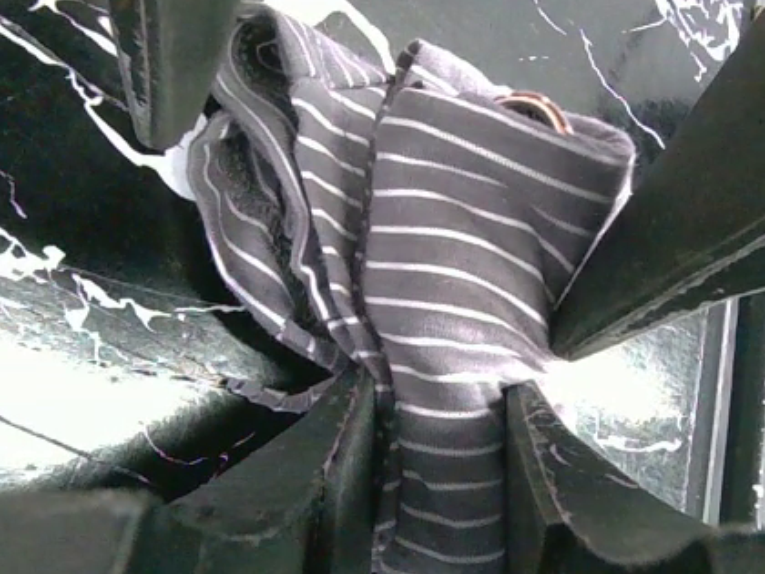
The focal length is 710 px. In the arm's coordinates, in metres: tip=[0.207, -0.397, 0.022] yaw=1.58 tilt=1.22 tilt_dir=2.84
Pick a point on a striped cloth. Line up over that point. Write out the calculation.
Striped cloth: pixel (401, 226)
Going straight down, the gripper lands at: (398, 404)
Gap right in the picture ≈ -0.024 m
Gap up in the picture ≈ 0.027 m
Picture right, in the arm's axes = (cos(yaw), sin(yaw)) = (cos(1.58), sin(1.58)) = (-0.009, 1.000)
Picture up, in the arm's axes = (-sin(yaw), cos(yaw)) = (-1.000, -0.009)
Move = gap right * picture right + gap up * picture up = -0.024 * (-0.009, 1.000) + 0.027 * (-1.000, -0.009) = (-0.027, -0.024) m
Goal = tip + move = (0.207, -0.397) + (-0.027, -0.024) = (0.180, -0.421) m
Length of the move = sqrt((-0.027)^2 + (-0.024)^2) = 0.036 m
Lined up already (within 0.02 m)? 0.036 >= 0.02, so no
